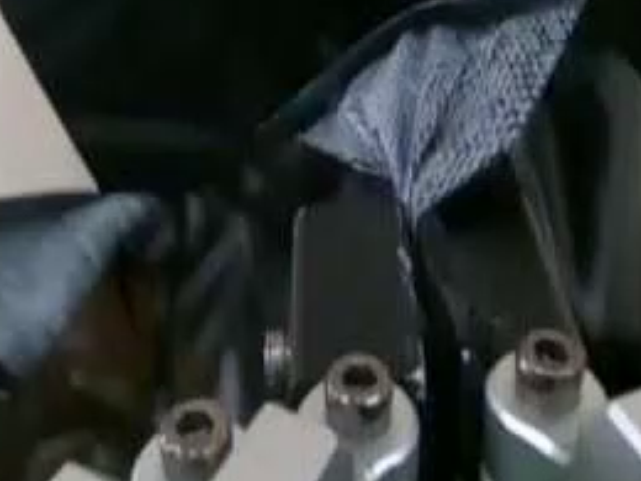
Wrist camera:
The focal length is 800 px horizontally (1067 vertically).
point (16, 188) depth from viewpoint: 21in
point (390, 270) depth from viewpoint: 4in
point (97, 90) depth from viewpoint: 16in
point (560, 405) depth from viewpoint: 4in
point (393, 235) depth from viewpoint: 4in
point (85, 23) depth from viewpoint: 15in
